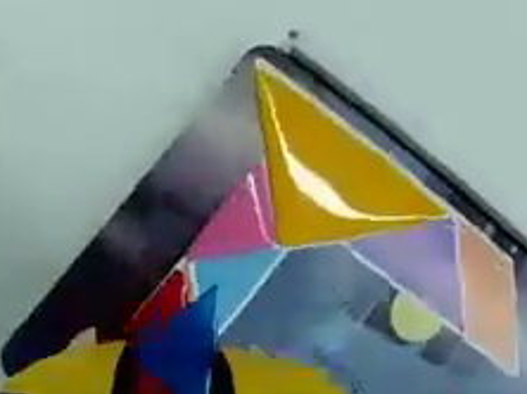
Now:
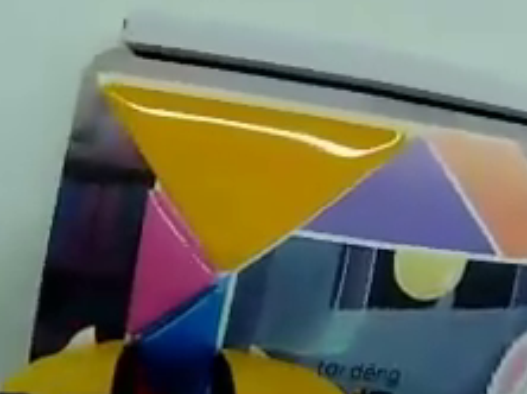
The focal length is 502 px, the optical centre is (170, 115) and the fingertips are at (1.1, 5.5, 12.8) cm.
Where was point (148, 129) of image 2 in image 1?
[278, 117]
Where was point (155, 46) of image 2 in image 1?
[310, 60]
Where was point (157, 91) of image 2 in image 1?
[297, 94]
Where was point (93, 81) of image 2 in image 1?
[248, 65]
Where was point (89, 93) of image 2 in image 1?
[234, 77]
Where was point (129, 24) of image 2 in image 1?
[296, 36]
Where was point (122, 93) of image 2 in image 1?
[269, 84]
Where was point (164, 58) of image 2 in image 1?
[311, 73]
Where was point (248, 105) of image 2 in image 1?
[353, 137]
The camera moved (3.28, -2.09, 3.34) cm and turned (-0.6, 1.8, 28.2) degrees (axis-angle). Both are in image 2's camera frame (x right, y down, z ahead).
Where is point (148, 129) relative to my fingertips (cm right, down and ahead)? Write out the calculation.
Same point in image 1: (278, 117)
Lens distortion: small
Without the rotation = (278, 117) rotated by (0.6, -1.8, -28.2) degrees = (249, 65)
Disparity in x = 249 - 148 = 101 px
Pixels from centre = 249 - 170 = 79 px
Depth = (focal length · move right - pixels from centre · move ahead) / disparity = (502 · 3.28 - 79 · 3.34) / 101 = (1646.56 - 263.86) / 101 = 1382.7 / 101 = 13.7 cm
Right of the camera = (x - centre x) · depth / focal length = (148 - 170) · 13.7 / 502 = -0.6 cm
Down from the camera = (y - centre y) · depth / focal length = (129 - 115) · 13.7 / 502 = 0.4 cm
Offset = (right, down, depth) - fingertips = (-0.6, 0.4, 13.7) - (1.1, 5.5, 12.8) = (-1.7, -5.1, 0.9) cm
Between the fingers? no
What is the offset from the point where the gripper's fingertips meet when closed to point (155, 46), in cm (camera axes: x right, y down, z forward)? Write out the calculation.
Same point in image 1: (310, 60)
Lens distortion: small
Without the rotation = (310, 60) rotated by (0.6, -1.8, -28.2) degrees = (251, 0)
Disparity in x = 251 - 155 = 96 px
Pixels from centre = 251 - 170 = 81 px
Depth = (focal length · move right - pixels from centre · move ahead) / disparity = (502 · 3.28 - 81 · 3.34) / 96 = (1646.56 - 270.54) / 96 = 1376.02 / 96 = 14.3 cm
Right of the camera = (x - centre x) · depth / focal length = (155 - 170) · 14.3 / 502 = -0.4 cm
Down from the camera = (y - centre y) · depth / focal length = (46 - 115) · 14.3 / 502 = -2.0 cm
Offset = (right, down, depth) - fingertips = (-0.4, -2.0, 14.3) - (1.1, 5.5, 12.8) = (-1.5, -7.5, 1.5) cm
Between the fingers? no
